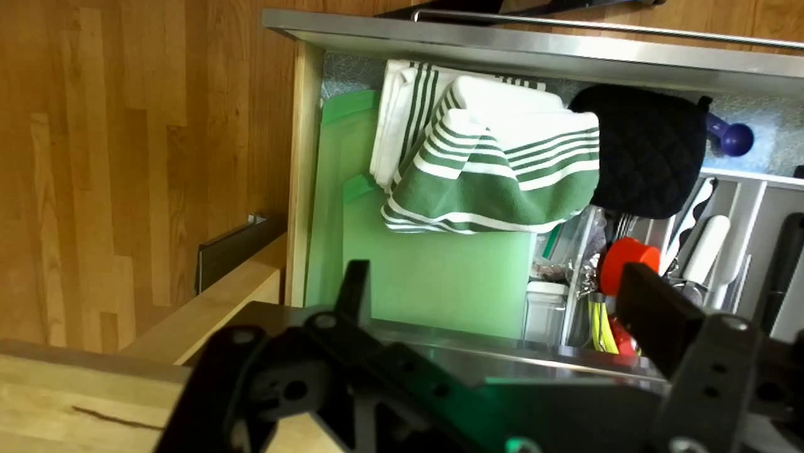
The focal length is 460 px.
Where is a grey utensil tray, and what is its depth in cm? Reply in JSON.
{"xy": [773, 204], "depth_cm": 65.8}
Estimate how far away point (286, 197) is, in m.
1.280
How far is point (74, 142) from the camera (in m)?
1.310
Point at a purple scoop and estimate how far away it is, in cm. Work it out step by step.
Position in the image: (735, 139)
Endpoints: (708, 130), (752, 144)
Size in pixels = √((752 - 708)² + (144 - 130)²) = 46 px
Real size ≈ 6.5 cm
Distance from the camera = focal length · real size / size in pixels = 460 · 6.5 / 46 = 65.0 cm
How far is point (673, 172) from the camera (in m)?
0.604
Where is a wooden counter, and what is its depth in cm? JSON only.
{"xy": [76, 389], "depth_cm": 36.3}
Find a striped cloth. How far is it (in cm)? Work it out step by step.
Position in the image: (502, 179)
Endpoints: (489, 231), (493, 80)
Size in pixels = √((493 - 489)² + (231 - 80)²) = 151 px
Real size ≈ 19.7 cm
Distance from the camera = focal length · real size / size in pixels = 460 · 19.7 / 151 = 60.0 cm
